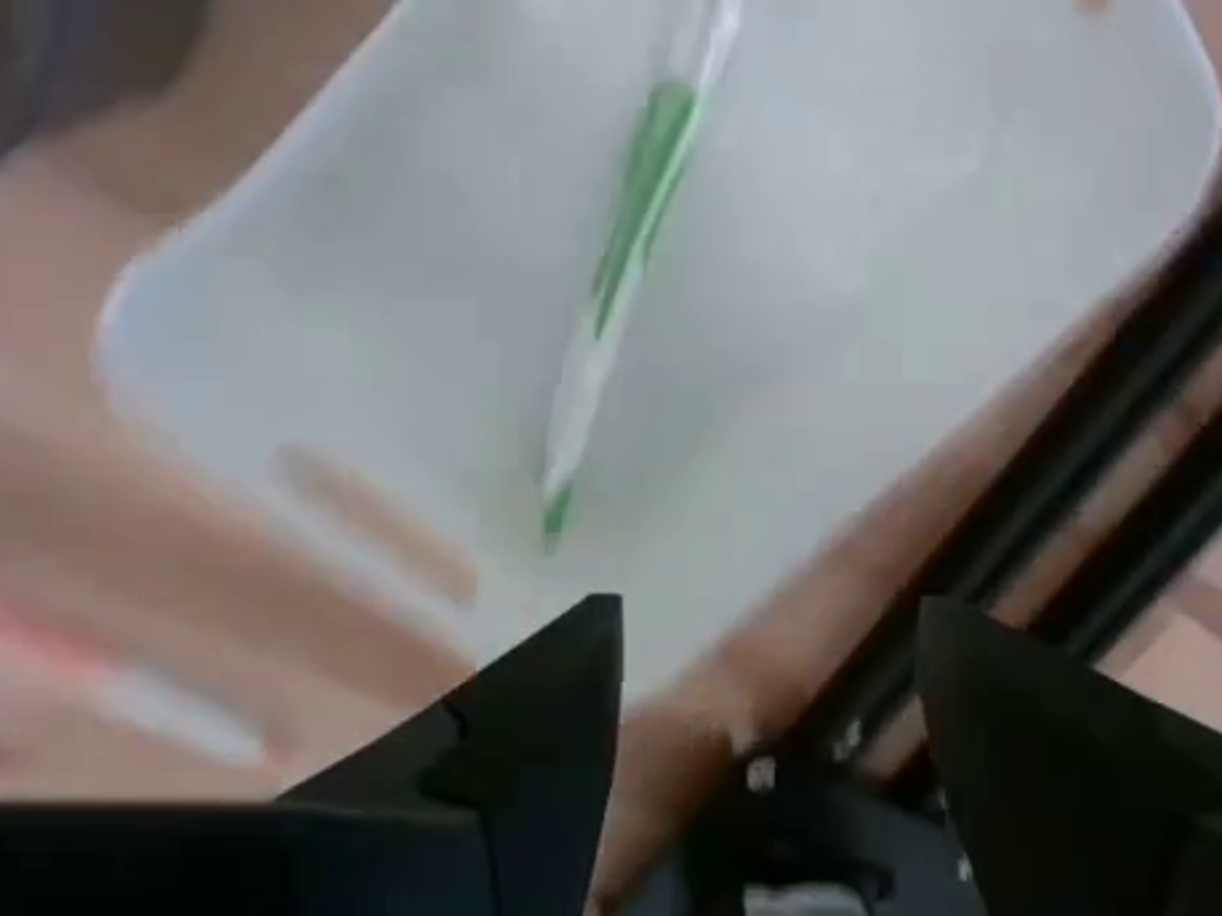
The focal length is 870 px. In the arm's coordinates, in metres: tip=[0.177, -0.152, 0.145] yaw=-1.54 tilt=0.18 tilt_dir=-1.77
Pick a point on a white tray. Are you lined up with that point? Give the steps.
White tray: at (951, 161)
Going straight down, the gripper lands at: (632, 345)
Error right in the image ≈ 0.089 m
Error up in the image ≈ 0.049 m
Image right, in the arm's axes = (cos(yaw), sin(yaw)) = (cos(-1.54), sin(-1.54)) = (0.031, -1.000)
Image up, in the arm's axes = (-sin(yaw), cos(yaw)) = (1.000, 0.031)
Move = error right * image right + error up * image up = 0.089 * (0.031, -1.000) + 0.049 * (1.000, 0.031) = (0.052, -0.087) m
Target = tip + move = (0.177, -0.152) + (0.052, -0.087) = (0.229, -0.239) m
Distance to move = sqrt(0.052^2 + (-0.087)^2) = 0.101 m
Lined up (within 0.02 m)? 0.101 >= 0.02, so no
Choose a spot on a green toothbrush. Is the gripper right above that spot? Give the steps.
Green toothbrush: at (664, 137)
Going straight down, the gripper lands at: (632, 345)
Error right in the image ≈ 0.009 m
Error up in the image ≈ 0.055 m
Image right, in the arm's axes = (cos(yaw), sin(yaw)) = (cos(-1.54), sin(-1.54)) = (0.031, -1.000)
Image up, in the arm's axes = (-sin(yaw), cos(yaw)) = (1.000, 0.031)
Move = error right * image right + error up * image up = 0.009 * (0.031, -1.000) + 0.055 * (1.000, 0.031) = (0.055, -0.007) m
Target = tip + move = (0.177, -0.152) + (0.055, -0.007) = (0.232, -0.159) m
Distance to move = sqrt(0.055^2 + (-0.007)^2) = 0.055 m
Lined up (within 0.02 m)? 0.055 >= 0.02, so no
